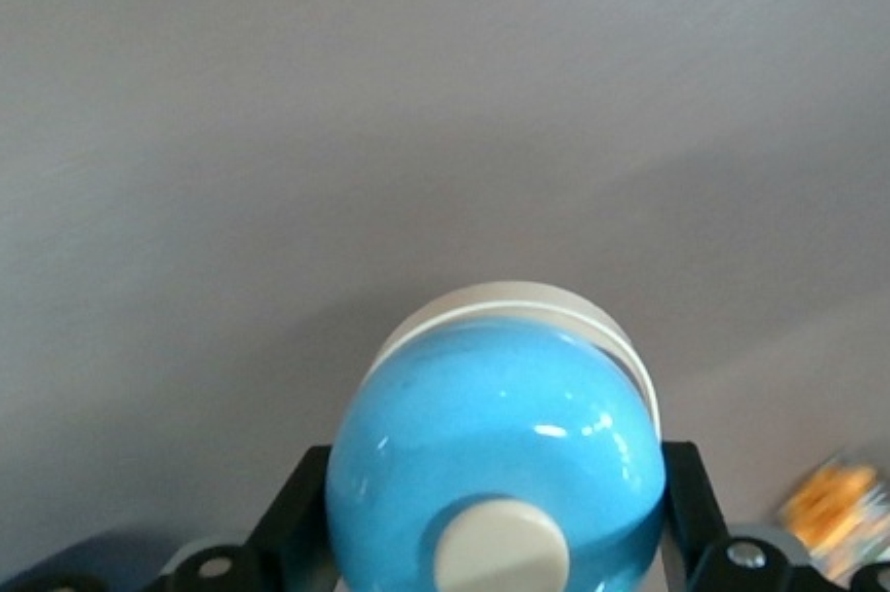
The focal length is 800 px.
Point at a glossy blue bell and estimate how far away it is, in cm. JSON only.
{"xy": [498, 516], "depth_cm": 11.5}
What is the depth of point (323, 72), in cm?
22.6
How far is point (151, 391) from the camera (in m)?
0.234
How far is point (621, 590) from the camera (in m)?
0.128
